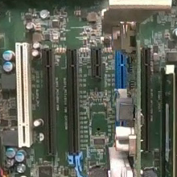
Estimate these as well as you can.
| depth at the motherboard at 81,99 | 10.8 inches |
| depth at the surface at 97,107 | 10.8 inches |
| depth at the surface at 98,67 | 10.4 inches |
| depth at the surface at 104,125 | 10.8 inches |
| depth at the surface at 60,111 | 10.8 inches |
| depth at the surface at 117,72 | 10.5 inches |
